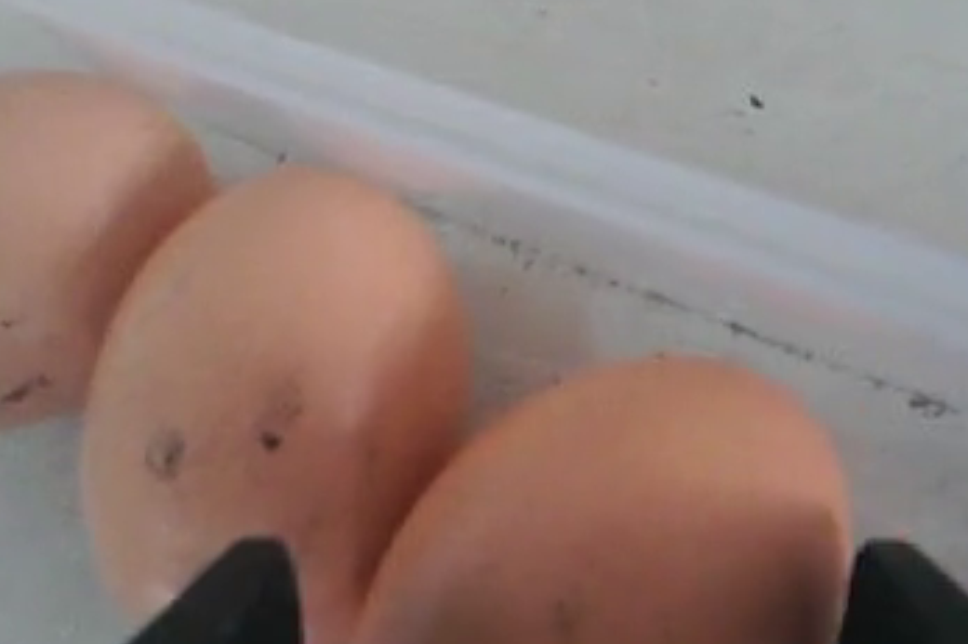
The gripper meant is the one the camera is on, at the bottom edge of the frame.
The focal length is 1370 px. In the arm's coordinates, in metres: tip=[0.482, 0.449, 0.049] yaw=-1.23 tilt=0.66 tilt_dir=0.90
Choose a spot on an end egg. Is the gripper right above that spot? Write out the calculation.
End egg: pixel (601, 623)
Spot straight below the gripper: (574, 636)
Offset right in the image ~ 0.005 m
Offset up in the image ~ 0.001 m
Image right, in the arm's axes = (cos(yaw), sin(yaw)) = (cos(-1.23), sin(-1.23)) = (0.334, -0.942)
Image up, in the arm's axes = (-sin(yaw), cos(yaw)) = (0.942, 0.334)
Move = offset right * image right + offset up * image up = 0.005 * (0.334, -0.942) + 0.001 * (0.942, 0.334) = (0.003, -0.004) m
Goal = tip + move = (0.482, 0.449) + (0.003, -0.004) = (0.485, 0.445) m
Length of the move = sqrt(0.003**2 + (-0.004)**2) = 0.005 m
Lined up (within 0.02 m)? 0.005 < 0.02, so yes
